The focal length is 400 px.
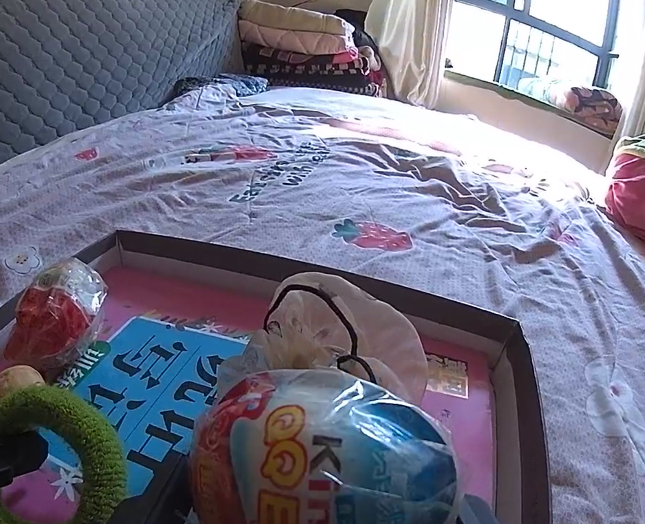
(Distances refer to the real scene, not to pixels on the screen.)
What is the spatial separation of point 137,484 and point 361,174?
1.540 feet

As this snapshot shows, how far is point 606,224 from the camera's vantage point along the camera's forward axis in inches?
21.30

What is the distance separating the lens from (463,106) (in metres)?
2.455

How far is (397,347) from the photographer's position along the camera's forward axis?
15.6 centimetres

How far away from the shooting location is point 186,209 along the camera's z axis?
39.0 centimetres

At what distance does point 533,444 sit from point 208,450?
0.479 feet

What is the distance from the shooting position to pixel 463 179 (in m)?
0.579

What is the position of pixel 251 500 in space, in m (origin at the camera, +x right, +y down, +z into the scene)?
(-0.015, 0.048, 0.069)

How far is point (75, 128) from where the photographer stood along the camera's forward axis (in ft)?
2.654

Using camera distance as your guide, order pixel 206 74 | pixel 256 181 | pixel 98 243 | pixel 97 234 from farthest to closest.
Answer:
1. pixel 206 74
2. pixel 256 181
3. pixel 97 234
4. pixel 98 243

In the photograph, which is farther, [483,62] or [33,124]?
[483,62]

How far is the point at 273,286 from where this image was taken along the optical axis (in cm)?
26.8

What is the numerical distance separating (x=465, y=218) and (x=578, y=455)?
0.331m

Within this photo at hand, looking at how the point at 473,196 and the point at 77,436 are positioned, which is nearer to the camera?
the point at 77,436

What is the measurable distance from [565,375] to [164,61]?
1335mm

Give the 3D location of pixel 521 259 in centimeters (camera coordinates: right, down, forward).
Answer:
(20.9, -1.2, 38.5)

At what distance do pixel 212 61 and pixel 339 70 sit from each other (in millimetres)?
575

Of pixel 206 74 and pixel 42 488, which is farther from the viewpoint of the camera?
pixel 206 74

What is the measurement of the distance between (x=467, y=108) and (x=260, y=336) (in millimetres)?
2741

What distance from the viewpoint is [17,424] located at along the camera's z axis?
111 mm

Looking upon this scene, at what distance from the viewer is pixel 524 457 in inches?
5.89

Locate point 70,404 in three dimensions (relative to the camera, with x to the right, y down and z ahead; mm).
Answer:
(-97, 49, 122)

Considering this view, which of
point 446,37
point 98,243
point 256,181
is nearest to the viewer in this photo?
point 98,243
